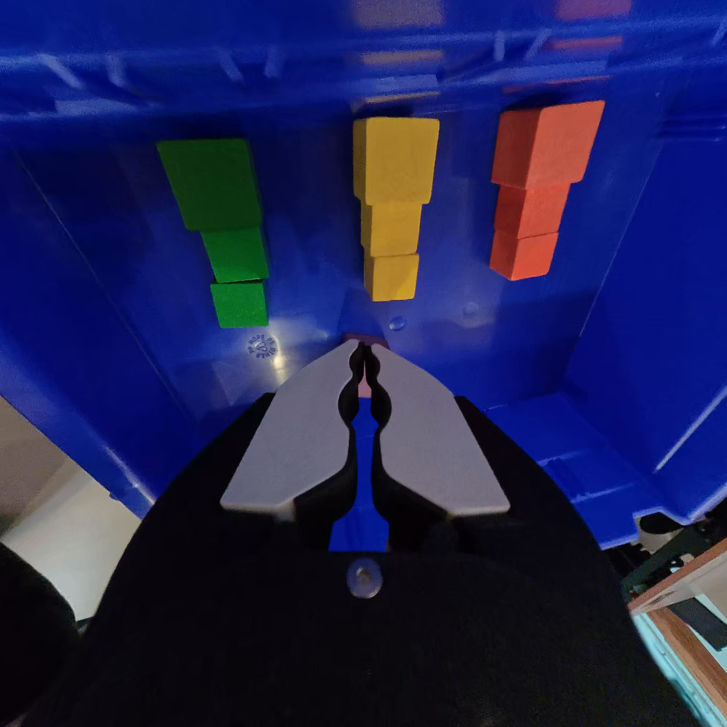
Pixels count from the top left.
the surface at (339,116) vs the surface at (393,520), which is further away The surface at (339,116)
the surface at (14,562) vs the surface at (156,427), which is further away The surface at (14,562)
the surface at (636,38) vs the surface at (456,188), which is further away The surface at (456,188)
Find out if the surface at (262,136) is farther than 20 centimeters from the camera No
